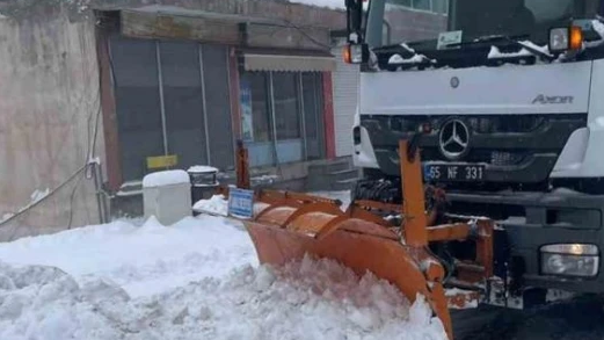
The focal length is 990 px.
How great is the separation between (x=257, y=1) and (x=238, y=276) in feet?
32.6

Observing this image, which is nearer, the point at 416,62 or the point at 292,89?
the point at 416,62

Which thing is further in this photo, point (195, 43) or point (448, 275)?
point (195, 43)

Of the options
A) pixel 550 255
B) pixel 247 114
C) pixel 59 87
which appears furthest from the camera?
pixel 247 114

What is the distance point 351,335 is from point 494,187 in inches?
64.9

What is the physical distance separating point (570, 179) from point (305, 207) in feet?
5.82

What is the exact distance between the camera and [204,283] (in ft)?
24.5

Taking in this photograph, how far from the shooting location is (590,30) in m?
6.23

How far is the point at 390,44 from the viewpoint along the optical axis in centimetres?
742

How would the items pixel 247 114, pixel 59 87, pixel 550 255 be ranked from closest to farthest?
pixel 550 255 < pixel 59 87 < pixel 247 114

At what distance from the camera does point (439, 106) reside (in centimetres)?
695

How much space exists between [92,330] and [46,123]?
1037cm

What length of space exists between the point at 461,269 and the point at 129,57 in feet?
33.4

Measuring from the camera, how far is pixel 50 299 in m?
6.11

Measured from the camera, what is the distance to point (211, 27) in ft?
55.9

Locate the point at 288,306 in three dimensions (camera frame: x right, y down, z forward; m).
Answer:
(-0.09, 0.86, 6.23)

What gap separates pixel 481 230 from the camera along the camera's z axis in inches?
256

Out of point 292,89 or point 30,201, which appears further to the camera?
point 292,89

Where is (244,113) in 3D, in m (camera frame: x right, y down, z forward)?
(-1.05, -1.03, 18.46)

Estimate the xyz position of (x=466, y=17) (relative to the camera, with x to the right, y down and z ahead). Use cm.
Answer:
(114, -105, 690)

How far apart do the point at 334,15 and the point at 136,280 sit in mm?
9391

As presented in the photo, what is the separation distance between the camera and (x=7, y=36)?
51.9 feet

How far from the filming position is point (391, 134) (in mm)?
7351
